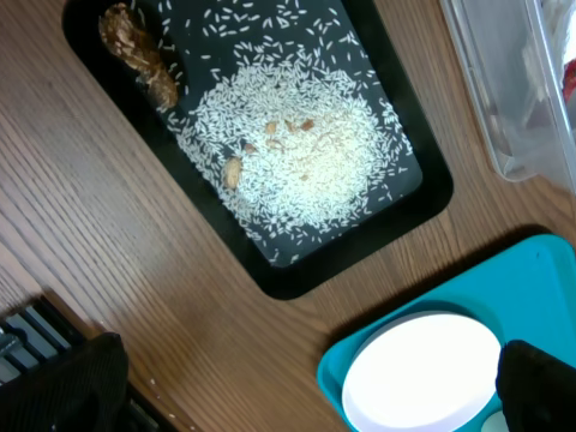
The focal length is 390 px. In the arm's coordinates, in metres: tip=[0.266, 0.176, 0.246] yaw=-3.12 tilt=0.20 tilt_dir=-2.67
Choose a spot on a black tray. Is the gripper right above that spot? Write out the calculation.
Black tray: pixel (285, 282)
Going straight down, the gripper lands at: (261, 150)
Offset right in the image: about 0.017 m
Offset up in the image: about -0.126 m
Image right, in the arm's axes = (cos(yaw), sin(yaw)) = (cos(-3.12), sin(-3.12)) = (-1.000, -0.022)
Image up, in the arm's axes = (-sin(yaw), cos(yaw)) = (0.022, -1.000)
Move = offset right * image right + offset up * image up = 0.017 * (-1.000, -0.022) + (-0.126) * (0.022, -1.000) = (-0.020, 0.126) m
Goal = tip + move = (0.266, 0.176) + (-0.020, 0.126) = (0.246, 0.302) m
Distance to move = sqrt((-0.020)^2 + 0.126^2) = 0.128 m
Lined up (within 0.02 m)? 0.128 >= 0.02, so no
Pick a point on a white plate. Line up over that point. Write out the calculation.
White plate: pixel (418, 389)
Going straight down, the gripper lands at: (261, 150)
Offset right in the image: about 0.171 m
Offset up in the image: about -0.288 m
Image right, in the arm's axes = (cos(yaw), sin(yaw)) = (cos(-3.12), sin(-3.12)) = (-1.000, -0.022)
Image up, in the arm's axes = (-sin(yaw), cos(yaw)) = (0.022, -1.000)
Move = offset right * image right + offset up * image up = 0.171 * (-1.000, -0.022) + (-0.288) * (0.022, -1.000) = (-0.177, 0.284) m
Goal = tip + move = (0.266, 0.176) + (-0.177, 0.284) = (0.089, 0.460) m
Distance to move = sqrt((-0.177)^2 + 0.284^2) = 0.335 m
Lined up already (within 0.02 m)? 0.335 >= 0.02, so no
